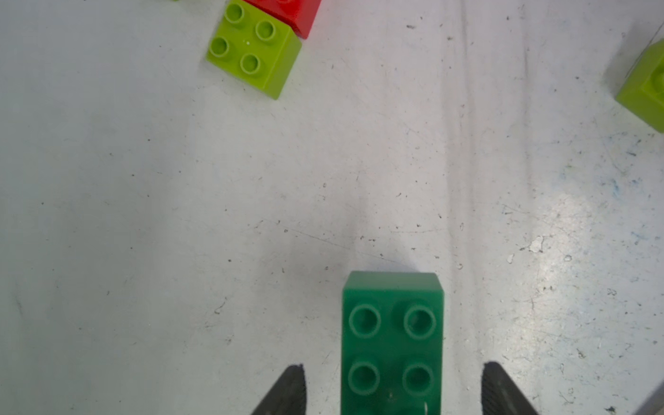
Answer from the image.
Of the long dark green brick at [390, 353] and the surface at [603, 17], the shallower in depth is the long dark green brick at [390, 353].
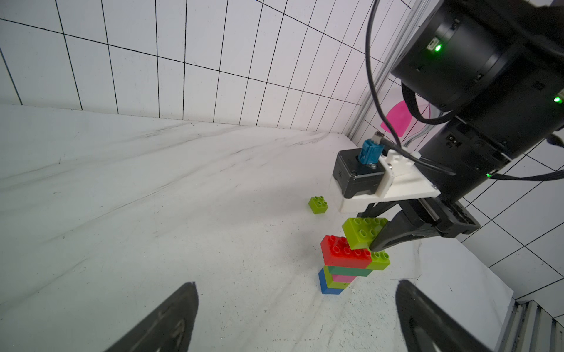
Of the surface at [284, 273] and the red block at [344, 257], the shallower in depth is the red block at [344, 257].
